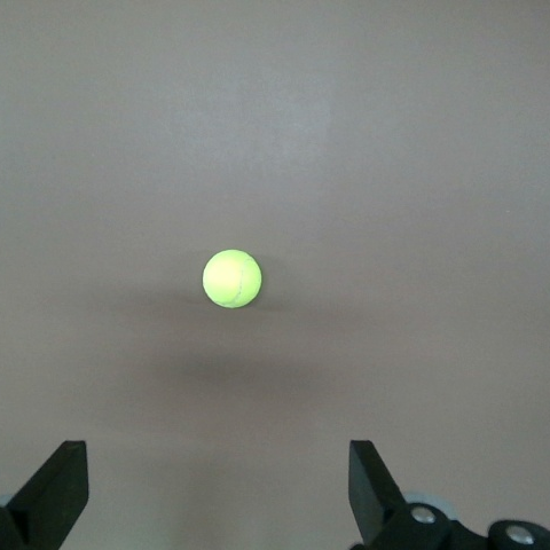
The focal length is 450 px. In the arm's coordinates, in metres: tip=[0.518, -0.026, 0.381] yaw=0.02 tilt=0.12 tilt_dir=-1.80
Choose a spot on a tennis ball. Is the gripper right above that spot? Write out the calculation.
Tennis ball: pixel (233, 275)
Where the gripper would land: (247, 275)
Gap right in the picture ≈ -0.015 m
Gap up in the picture ≈ 0.000 m
Picture right, in the arm's axes = (cos(yaw), sin(yaw)) = (cos(0.02), sin(0.02)) = (1.000, 0.020)
Picture up, in the arm's axes = (-sin(yaw), cos(yaw)) = (-0.020, 1.000)
Move = gap right × picture right + gap up × picture up = -0.015 × (1.000, 0.020) + 0.000 × (-0.020, 1.000) = (-0.015, 0.000) m
Goal = tip + move = (0.518, -0.026) + (-0.015, 0.000) = (0.503, -0.026) m
Length of the move = √((-0.015)² + 0.000²) = 0.015 m
Lined up (within 0.02 m)? 0.015 < 0.02, so yes
